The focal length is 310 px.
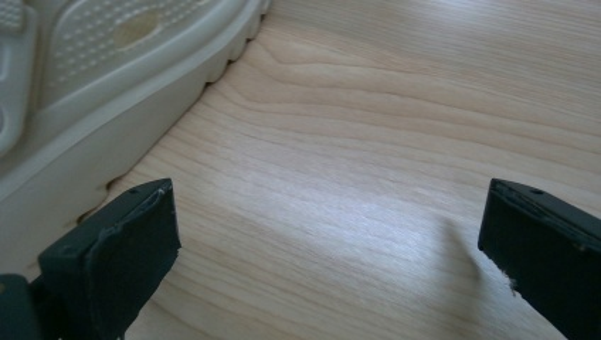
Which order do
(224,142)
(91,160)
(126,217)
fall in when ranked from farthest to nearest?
(224,142), (91,160), (126,217)

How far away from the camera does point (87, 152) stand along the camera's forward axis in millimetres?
103

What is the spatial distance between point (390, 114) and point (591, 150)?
0.245 ft

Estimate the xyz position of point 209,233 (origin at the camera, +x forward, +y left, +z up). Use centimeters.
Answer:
(11.1, 3.3, -2.3)

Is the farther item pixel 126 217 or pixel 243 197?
pixel 243 197

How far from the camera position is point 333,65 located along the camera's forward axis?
141 mm

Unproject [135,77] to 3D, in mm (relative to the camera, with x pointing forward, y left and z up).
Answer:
(107, 58, 32)

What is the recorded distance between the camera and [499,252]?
7.8cm

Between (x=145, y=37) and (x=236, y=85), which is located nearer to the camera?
(x=145, y=37)

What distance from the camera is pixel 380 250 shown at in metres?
0.104

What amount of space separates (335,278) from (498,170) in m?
0.072

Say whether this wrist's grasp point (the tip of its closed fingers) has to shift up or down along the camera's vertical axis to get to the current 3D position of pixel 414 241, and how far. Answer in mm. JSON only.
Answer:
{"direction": "down", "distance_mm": 18}

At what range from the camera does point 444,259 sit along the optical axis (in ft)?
0.333

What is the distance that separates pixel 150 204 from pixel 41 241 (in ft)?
0.195

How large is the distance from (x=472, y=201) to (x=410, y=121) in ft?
0.128

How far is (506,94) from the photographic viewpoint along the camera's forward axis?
0.418 feet

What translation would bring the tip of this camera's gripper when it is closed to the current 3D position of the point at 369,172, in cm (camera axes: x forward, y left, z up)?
(0.5, -1.7, 0.6)

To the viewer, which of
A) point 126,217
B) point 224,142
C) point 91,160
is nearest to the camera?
point 126,217

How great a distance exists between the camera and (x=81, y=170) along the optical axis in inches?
4.07

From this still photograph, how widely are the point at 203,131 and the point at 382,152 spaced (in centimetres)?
7.4

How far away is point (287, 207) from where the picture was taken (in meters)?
0.113

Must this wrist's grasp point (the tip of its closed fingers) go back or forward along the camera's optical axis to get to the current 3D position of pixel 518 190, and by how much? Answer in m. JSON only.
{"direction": "back", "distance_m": 0.039}

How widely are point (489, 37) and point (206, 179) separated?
0.142 m

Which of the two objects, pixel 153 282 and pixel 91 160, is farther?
pixel 91 160

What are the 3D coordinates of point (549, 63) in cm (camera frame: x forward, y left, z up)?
(13.3, -10.8, 4.6)

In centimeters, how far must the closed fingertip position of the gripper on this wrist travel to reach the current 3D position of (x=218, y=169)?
4.3

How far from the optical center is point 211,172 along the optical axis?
0.122 meters
